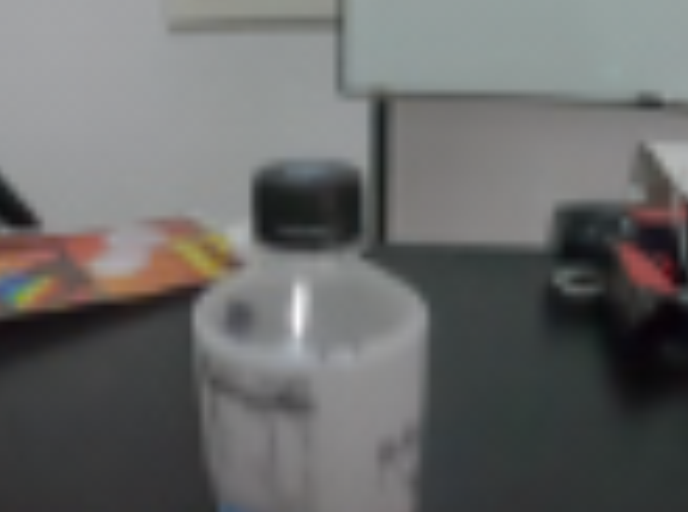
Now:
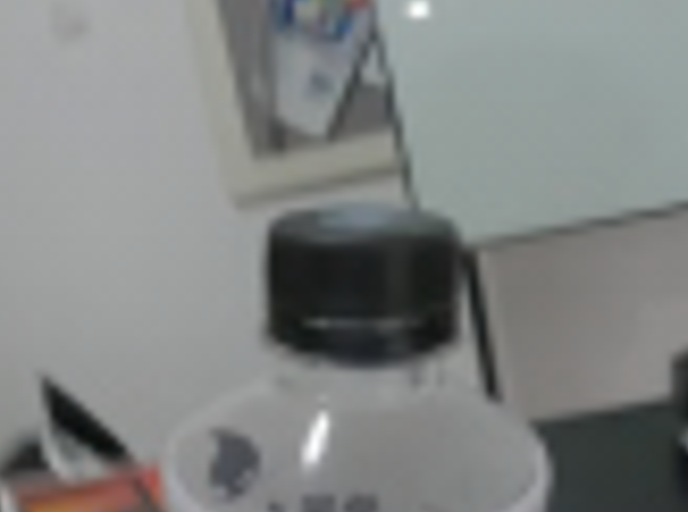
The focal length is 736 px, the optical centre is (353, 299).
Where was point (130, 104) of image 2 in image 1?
out of view
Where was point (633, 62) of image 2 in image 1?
out of view
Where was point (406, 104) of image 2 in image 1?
out of view
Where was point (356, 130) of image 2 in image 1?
out of view
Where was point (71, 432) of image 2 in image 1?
out of view
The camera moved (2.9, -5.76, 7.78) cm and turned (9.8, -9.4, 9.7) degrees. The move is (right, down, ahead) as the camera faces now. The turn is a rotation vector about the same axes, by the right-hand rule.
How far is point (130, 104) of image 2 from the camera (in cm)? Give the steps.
Match in image 1: out of view, so can't triangulate
Depth by eye ~ 136.9 cm
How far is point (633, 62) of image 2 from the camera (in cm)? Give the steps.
Match in image 1: out of view, so can't triangulate
Depth by eye ~ 81.9 cm
